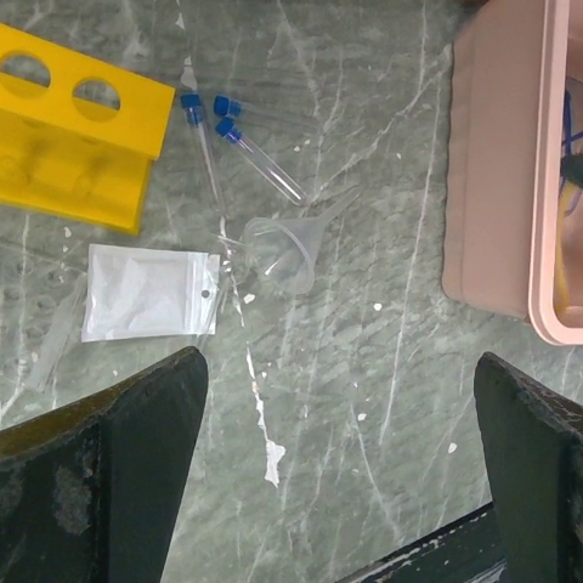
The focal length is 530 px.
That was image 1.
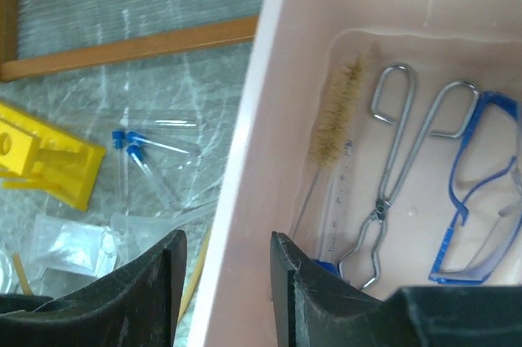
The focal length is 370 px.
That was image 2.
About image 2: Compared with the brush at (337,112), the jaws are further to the left in the image.
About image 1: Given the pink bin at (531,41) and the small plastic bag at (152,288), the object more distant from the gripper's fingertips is the pink bin.
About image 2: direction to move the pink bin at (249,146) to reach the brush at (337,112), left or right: right
